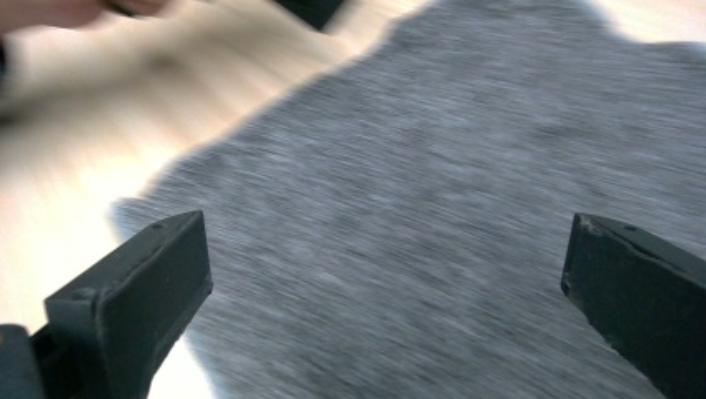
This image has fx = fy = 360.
the camera and the cloth at (x=433, y=167) less than 10 centimetres apart?
Answer:
no
How far from the camera would you say the point at (x=646, y=228) is?
Answer:
15.2 centimetres
I need to know if the point at (x=437, y=47) is closer than 46 centimetres to the camera.
Answer:
yes
